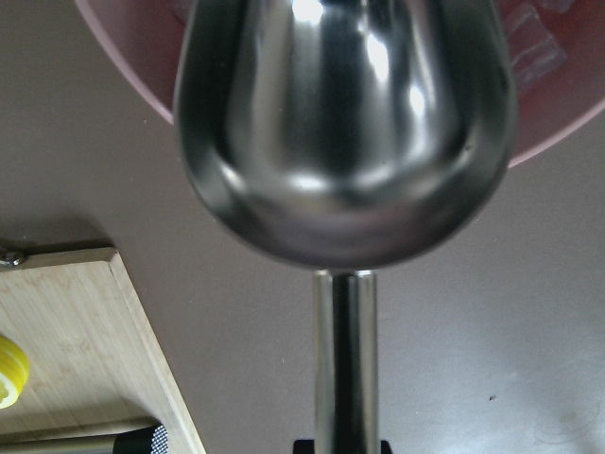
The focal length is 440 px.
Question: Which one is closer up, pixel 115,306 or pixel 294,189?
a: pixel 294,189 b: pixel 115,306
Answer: a

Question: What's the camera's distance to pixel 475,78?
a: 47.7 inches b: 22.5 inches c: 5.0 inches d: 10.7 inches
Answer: c

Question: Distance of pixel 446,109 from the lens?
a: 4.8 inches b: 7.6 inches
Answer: a

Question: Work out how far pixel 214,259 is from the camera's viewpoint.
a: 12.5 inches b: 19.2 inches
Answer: a

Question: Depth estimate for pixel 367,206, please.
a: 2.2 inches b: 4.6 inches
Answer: b

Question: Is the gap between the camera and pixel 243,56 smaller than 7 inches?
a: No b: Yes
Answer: b

